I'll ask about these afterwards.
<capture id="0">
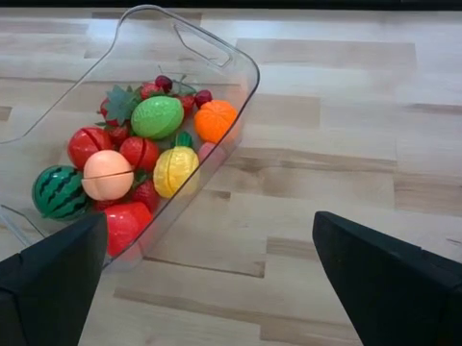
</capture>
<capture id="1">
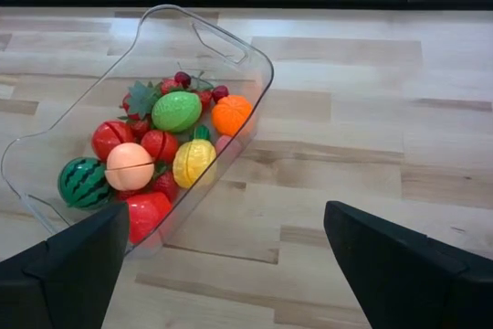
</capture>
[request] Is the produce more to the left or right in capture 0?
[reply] left
